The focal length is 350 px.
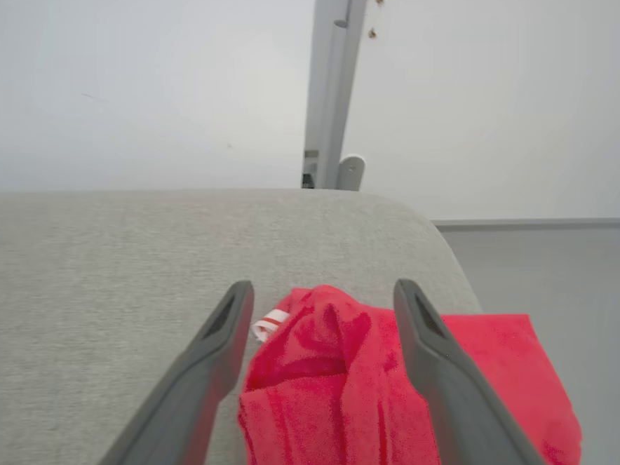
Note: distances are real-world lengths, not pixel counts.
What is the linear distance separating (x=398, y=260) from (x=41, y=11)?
42.5 centimetres

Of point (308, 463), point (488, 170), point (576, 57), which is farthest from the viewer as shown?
point (488, 170)

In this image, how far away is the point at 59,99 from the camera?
394 millimetres

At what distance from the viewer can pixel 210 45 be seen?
38.3cm

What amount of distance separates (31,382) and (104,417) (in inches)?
2.16

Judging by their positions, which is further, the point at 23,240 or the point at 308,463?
the point at 23,240

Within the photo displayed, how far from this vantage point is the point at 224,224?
34.0cm

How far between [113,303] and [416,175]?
56.8 cm

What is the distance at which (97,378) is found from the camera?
0.224 meters

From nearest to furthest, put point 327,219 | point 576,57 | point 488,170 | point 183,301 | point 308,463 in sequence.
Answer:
point 308,463, point 183,301, point 327,219, point 576,57, point 488,170

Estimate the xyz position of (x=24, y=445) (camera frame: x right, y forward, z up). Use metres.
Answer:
(-0.162, 0.195, -0.121)

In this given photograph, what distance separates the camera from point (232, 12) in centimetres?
36.5

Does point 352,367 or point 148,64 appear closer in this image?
point 352,367

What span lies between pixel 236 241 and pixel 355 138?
34.2 centimetres

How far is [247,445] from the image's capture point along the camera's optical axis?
183 millimetres

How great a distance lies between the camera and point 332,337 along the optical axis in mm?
215

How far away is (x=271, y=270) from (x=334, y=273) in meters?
0.057

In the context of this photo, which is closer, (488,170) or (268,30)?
(268,30)

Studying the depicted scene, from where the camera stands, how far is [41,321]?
24.7 cm

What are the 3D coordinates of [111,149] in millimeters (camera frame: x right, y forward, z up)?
(-254, 451, 106)

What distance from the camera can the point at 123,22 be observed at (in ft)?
1.153

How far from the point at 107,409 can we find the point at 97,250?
0.138 meters

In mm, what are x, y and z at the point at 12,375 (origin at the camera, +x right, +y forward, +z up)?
(-189, 219, -91)
